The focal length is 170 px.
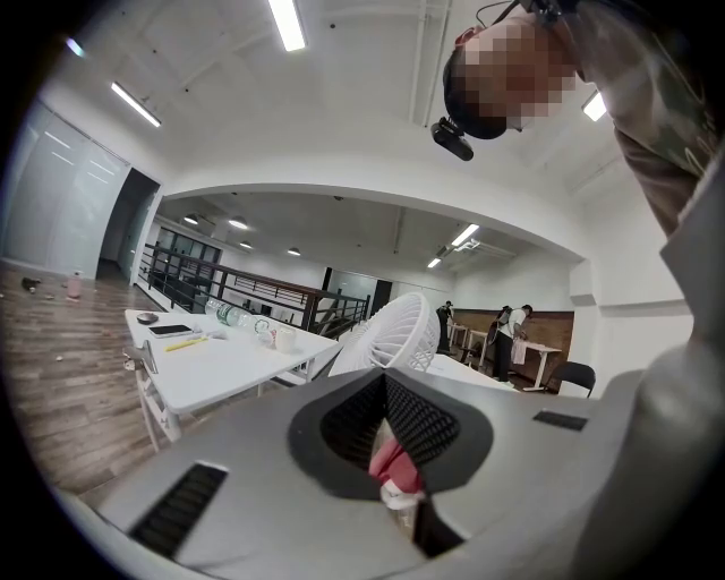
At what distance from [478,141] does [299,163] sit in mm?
2368

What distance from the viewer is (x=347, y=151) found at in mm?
1763

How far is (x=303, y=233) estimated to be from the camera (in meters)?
5.397

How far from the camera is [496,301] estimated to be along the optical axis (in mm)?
3878

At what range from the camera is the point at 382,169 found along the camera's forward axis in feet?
5.574

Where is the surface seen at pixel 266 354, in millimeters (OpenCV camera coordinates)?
(-368, 241, 482)

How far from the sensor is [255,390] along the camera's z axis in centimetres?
109.2

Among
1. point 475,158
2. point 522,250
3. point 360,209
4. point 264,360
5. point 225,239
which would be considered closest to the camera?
point 264,360

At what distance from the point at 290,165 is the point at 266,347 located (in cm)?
222.7

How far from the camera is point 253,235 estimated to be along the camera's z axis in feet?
17.668

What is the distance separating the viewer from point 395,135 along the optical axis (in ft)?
5.777

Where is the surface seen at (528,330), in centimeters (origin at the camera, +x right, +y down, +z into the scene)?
(302.2, 98.1, 268.6)

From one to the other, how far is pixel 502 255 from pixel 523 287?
3.306 ft

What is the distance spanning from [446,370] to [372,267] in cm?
492.2

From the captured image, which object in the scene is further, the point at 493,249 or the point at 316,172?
the point at 493,249

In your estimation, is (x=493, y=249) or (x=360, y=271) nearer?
(x=493, y=249)

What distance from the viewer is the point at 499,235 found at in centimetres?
367.6
